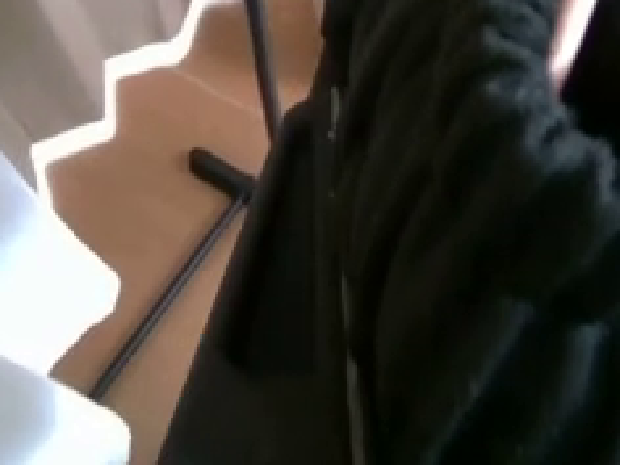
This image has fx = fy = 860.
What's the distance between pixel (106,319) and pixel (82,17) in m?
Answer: 0.47 m
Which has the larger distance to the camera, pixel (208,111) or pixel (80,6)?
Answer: pixel (208,111)
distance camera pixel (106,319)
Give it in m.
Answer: 1.35 m
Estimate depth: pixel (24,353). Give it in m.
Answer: 0.82 m
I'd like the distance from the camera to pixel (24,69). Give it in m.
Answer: 1.24 m
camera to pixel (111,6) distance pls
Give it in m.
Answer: 1.32 m
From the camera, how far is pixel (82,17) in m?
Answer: 1.27 m
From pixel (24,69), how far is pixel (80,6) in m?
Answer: 0.13 m
